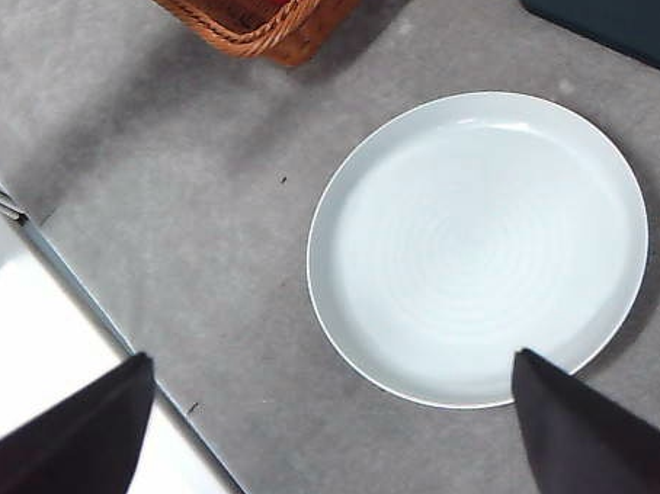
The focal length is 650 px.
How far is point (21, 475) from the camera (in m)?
0.080
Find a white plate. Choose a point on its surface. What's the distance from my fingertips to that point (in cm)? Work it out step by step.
Where the fingertips would meet: at (338, 372), depth ≈ 12.3 cm
White plate: at (477, 234), depth ≈ 37.1 cm
Ahead = object depth - fingertip depth = 37.1 - 12.3 = 24.8 cm
Right of the fingertips ≈ 8.1 cm
Down from the fingertips ≈ -1.8 cm
Total distance = √(ahead² + right² + down²) = √(24.8² + 8.1² + (-1.8)²) = 26.2 cm
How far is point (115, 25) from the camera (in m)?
0.600
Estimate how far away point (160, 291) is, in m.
0.448
